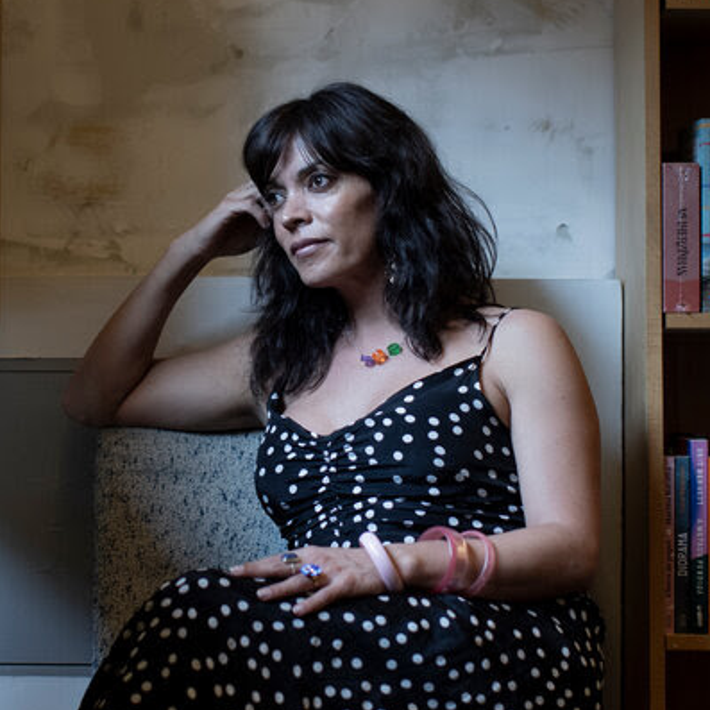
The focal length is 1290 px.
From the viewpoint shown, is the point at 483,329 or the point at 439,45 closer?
the point at 483,329

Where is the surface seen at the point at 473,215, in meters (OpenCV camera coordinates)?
(0.18, -0.21, 1.93)

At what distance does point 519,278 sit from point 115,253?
2.18ft

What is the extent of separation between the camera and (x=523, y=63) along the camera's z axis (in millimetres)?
2113

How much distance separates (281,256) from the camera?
1891 millimetres

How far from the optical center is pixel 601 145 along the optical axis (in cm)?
212

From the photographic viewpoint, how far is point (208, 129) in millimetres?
2099

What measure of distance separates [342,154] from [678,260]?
53 cm

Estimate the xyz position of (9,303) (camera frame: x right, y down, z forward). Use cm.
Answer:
(-55, -8, 204)

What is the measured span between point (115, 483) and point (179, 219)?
1.48 ft

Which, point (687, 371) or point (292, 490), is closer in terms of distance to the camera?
point (292, 490)

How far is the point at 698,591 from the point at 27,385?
1.06m

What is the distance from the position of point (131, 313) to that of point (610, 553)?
83 cm

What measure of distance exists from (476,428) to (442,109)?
654 mm

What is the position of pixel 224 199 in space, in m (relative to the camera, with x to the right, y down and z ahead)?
(-0.20, -0.23, 1.91)

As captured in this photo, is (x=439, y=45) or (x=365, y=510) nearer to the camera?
(x=365, y=510)

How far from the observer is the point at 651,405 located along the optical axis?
190 cm

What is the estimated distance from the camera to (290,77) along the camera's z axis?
6.89 ft

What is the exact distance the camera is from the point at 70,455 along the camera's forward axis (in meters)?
2.03

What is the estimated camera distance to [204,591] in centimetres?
139

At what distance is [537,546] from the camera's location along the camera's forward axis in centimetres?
154
